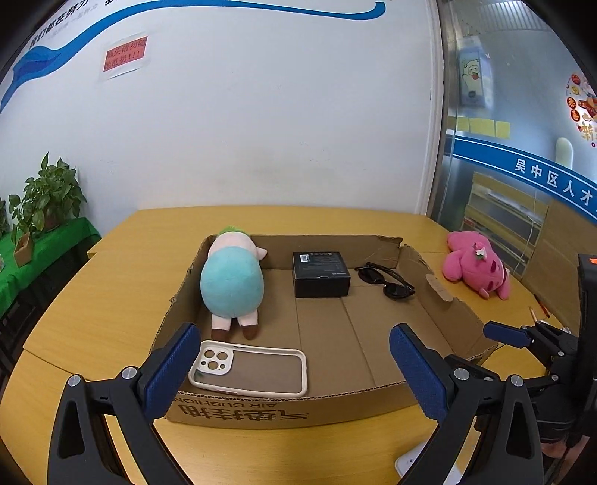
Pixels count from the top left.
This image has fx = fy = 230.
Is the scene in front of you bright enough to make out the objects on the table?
Yes, the scene is well lit and I can make out the objects on the table clearly.
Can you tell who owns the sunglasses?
No, I can't tell who owns the sunglasses from what I can see.
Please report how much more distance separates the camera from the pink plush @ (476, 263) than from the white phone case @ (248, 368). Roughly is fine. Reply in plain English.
That's about 0.16 m.
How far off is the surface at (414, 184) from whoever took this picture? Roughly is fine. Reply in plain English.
Approximately 0.94 m.
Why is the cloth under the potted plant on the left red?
The cloth under the potted plant isn't red; it's green.
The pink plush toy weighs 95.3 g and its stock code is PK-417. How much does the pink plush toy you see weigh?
The pink plush toy weighs 95.3 g.
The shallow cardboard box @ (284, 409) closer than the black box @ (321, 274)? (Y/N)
Y
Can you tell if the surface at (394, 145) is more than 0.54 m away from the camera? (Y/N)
Y
